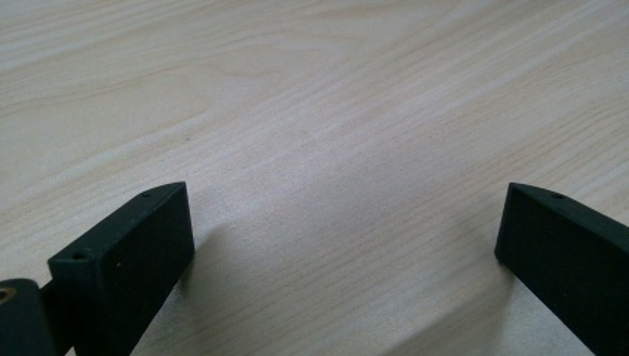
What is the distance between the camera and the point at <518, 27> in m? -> 0.191
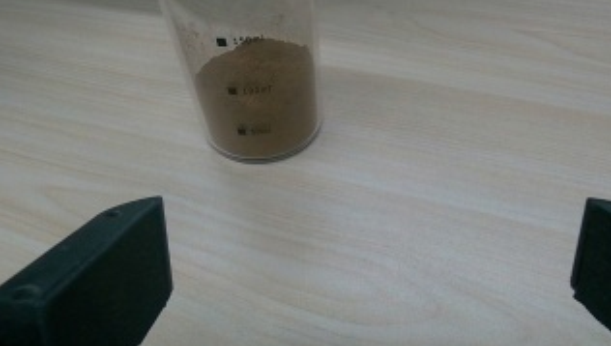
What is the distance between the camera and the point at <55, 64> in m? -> 0.277
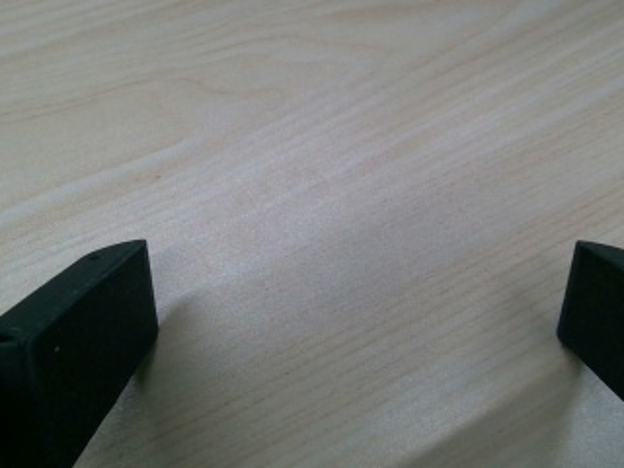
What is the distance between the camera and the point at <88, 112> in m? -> 0.174
